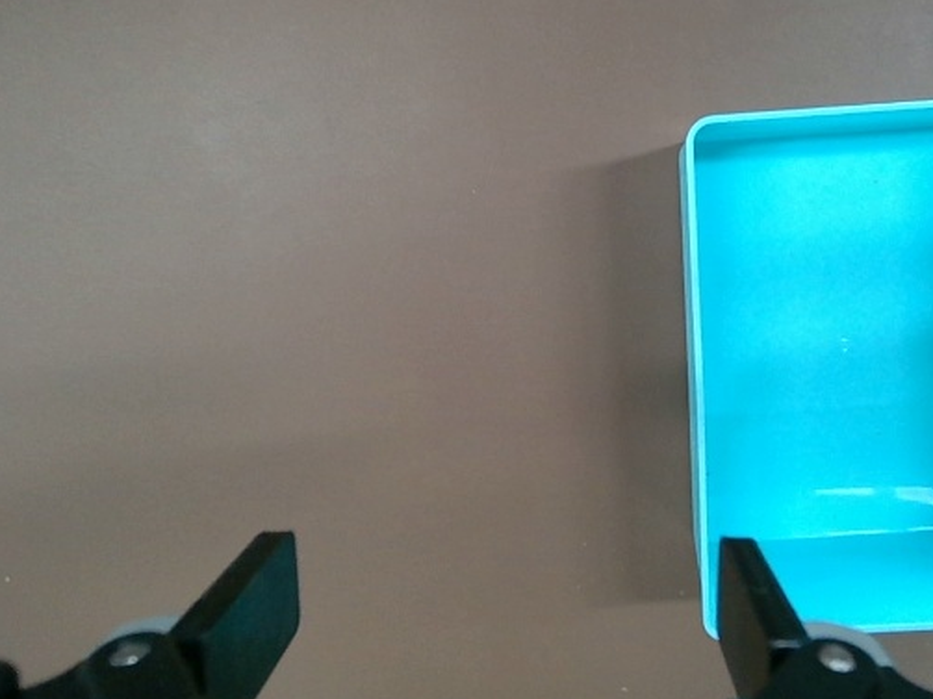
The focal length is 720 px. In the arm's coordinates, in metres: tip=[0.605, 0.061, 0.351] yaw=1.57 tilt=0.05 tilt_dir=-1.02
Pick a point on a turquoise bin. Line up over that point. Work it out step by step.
Turquoise bin: at (904, 266)
Spot straight below the gripper: (562, 305)
Error right in the image ≈ 0.239 m
Error up in the image ≈ 0.026 m
Image right, in the arm's axes = (cos(yaw), sin(yaw)) = (cos(1.57), sin(1.57)) = (0.001, 1.000)
Image up, in the arm's axes = (-sin(yaw), cos(yaw)) = (-1.000, 0.001)
Move = error right · image right + error up · image up = 0.239 · (0.001, 1.000) + 0.026 · (-1.000, 0.001) = (-0.026, 0.239) m
Goal = tip + move = (0.605, 0.061) + (-0.026, 0.239) = (0.579, 0.300) m
Distance to move = √((-0.026)² + 0.239²) = 0.240 m
Lined up before the move (within 0.02 m)? 0.240 ≥ 0.02, so no
